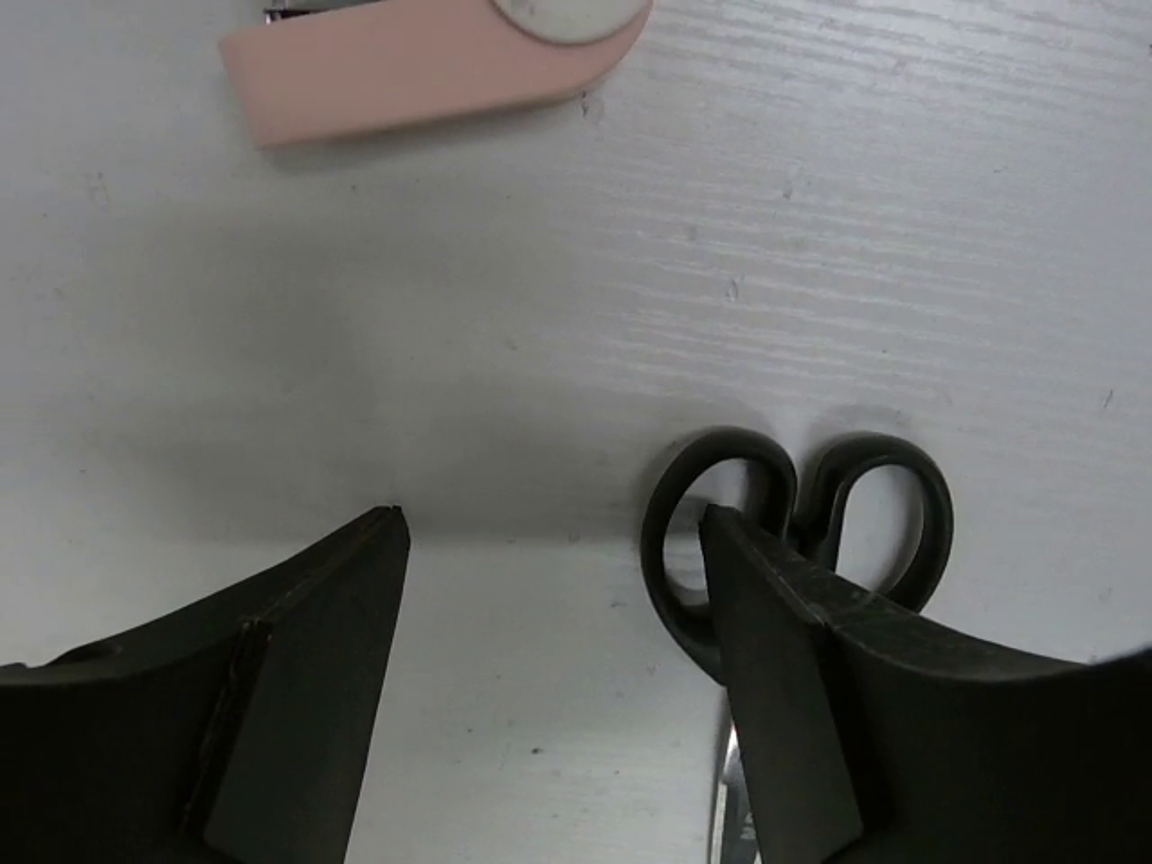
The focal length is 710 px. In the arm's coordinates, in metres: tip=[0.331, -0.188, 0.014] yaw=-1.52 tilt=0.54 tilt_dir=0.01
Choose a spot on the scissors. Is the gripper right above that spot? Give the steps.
Scissors: pixel (810, 526)
Where the gripper would land: (553, 518)
Offset right in the image ~ 0.054 m
Offset up in the image ~ -0.001 m
Image right, in the arm's axes = (cos(yaw), sin(yaw)) = (cos(-1.52), sin(-1.52)) = (0.051, -0.999)
Image up, in the arm's axes = (-sin(yaw), cos(yaw)) = (0.999, 0.051)
Move = offset right * image right + offset up * image up = 0.054 * (0.051, -0.999) + (-0.001) * (0.999, 0.051) = (0.002, -0.054) m
Target = tip + move = (0.331, -0.188) + (0.002, -0.054) = (0.333, -0.242) m
Distance to move = sqrt(0.002**2 + (-0.054)**2) = 0.054 m
Lined up (within 0.02 m)? 0.054 >= 0.02, so no
